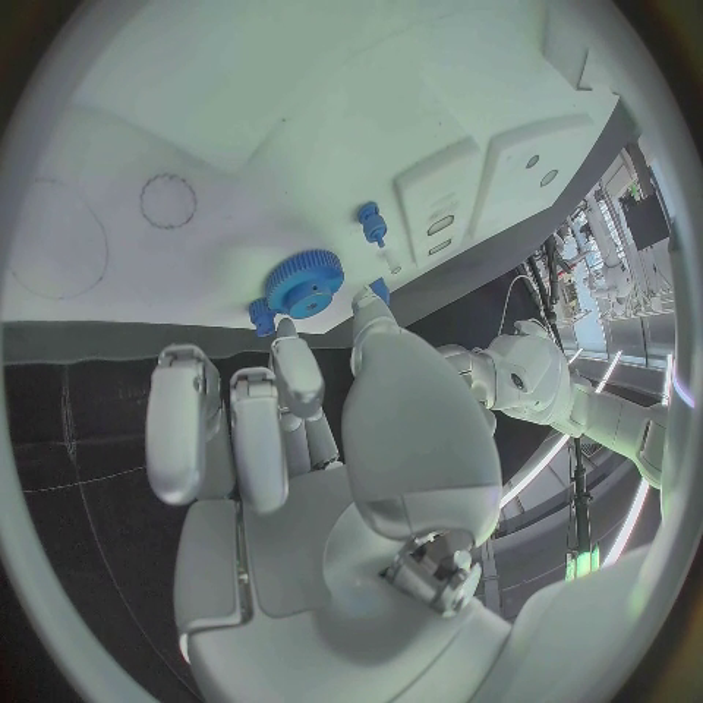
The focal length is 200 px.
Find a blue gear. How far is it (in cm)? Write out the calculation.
Pixel: (300, 286)
Endpoints: (268, 303), (341, 266)
Span in pixels = √((341 - 268)² + (303 - 266)²) = 82 px
True span ≈ 5.7 cm
Depth = focal length · true span / span in pixels = 200 · 5.7 / 82 = 13.9 cm
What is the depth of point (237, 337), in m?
0.200
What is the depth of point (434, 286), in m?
0.322
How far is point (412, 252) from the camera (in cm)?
17.4
